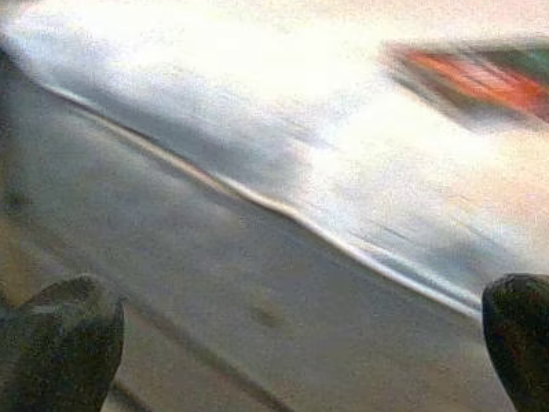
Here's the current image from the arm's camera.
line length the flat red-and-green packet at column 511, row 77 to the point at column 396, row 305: 10.0 inches
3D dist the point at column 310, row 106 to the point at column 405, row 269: 7.3 inches
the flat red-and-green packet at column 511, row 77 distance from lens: 21.6 inches
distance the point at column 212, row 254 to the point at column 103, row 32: 12.3 inches
